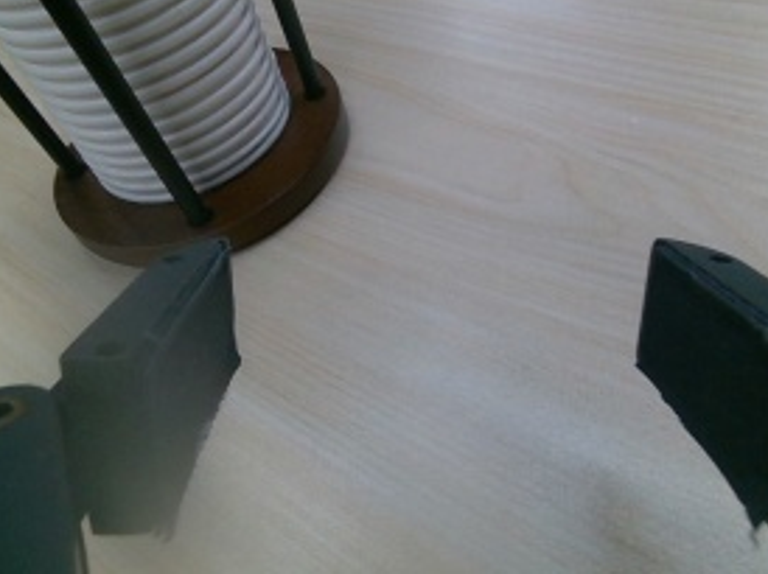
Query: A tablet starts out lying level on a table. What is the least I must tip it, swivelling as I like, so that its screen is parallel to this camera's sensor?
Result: roughly 37°
